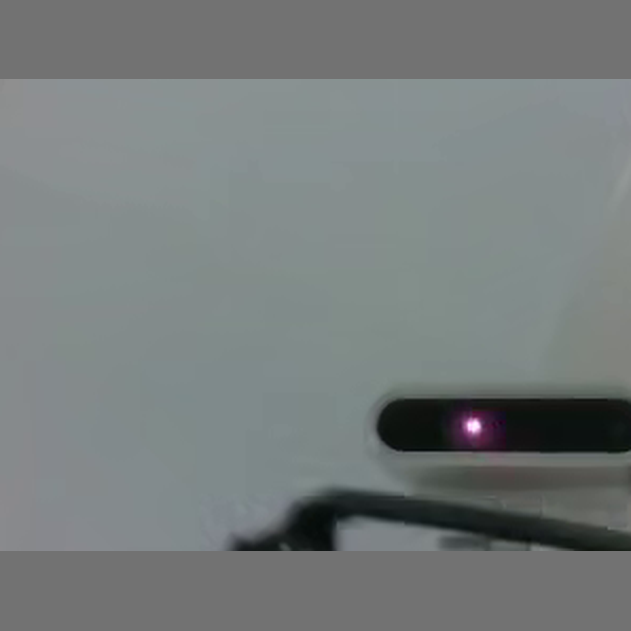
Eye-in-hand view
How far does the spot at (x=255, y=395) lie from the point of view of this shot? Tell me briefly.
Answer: Roughly 78 cm from the viewpoint.
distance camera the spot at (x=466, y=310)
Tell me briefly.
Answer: Around 78 cm.
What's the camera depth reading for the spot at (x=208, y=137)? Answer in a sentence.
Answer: It's 80 cm away.
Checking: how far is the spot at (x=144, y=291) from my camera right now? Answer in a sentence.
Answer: The spot at (x=144, y=291) sits about 80 cm away.
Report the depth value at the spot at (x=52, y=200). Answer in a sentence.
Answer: It's roughly 81 cm from the lens.
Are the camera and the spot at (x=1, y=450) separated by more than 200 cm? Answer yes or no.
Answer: No.
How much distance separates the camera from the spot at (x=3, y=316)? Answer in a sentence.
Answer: It's about 80 cm away.
